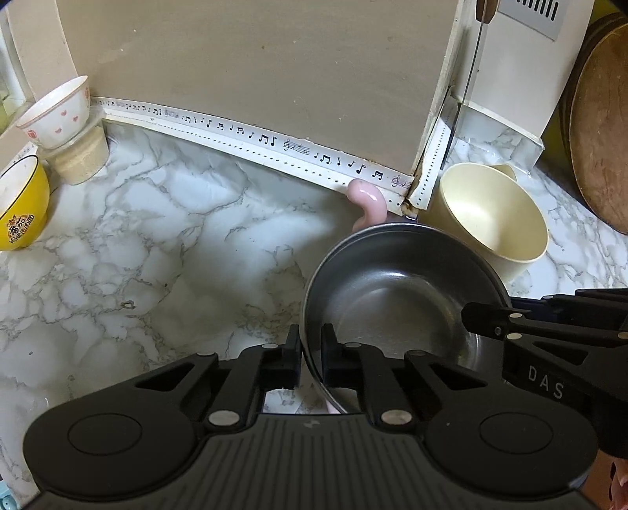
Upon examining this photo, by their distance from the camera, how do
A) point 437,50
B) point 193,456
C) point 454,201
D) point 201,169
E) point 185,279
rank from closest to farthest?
point 193,456 → point 437,50 → point 185,279 → point 454,201 → point 201,169

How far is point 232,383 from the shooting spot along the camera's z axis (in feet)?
0.25

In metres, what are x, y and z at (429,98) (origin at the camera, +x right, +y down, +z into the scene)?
(0.068, -0.093, 0.139)

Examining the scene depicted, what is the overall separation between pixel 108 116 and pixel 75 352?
0.30 metres

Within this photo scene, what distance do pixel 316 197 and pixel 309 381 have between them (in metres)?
0.14

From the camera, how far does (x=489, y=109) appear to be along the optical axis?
0.30 m

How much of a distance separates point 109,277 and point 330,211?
0.21 m

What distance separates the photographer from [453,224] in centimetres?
19.8

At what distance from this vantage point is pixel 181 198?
0.28 meters

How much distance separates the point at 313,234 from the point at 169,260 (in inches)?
5.15

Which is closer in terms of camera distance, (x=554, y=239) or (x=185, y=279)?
(x=185, y=279)

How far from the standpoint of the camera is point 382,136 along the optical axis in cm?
17.8

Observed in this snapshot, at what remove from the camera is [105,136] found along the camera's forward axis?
329 millimetres

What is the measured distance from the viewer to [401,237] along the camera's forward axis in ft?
0.56

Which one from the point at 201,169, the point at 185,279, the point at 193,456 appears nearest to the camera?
the point at 193,456

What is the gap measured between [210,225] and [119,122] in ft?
0.67

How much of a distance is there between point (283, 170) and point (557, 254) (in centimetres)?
32.1

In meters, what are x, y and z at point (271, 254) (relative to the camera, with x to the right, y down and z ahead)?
(-0.033, -0.006, 0.245)

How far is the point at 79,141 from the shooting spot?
259mm

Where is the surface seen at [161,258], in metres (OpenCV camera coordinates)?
(-0.134, -0.002, 0.240)

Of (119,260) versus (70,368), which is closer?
(70,368)

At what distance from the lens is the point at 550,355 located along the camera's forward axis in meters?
0.07

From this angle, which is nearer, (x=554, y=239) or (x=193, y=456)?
(x=193, y=456)
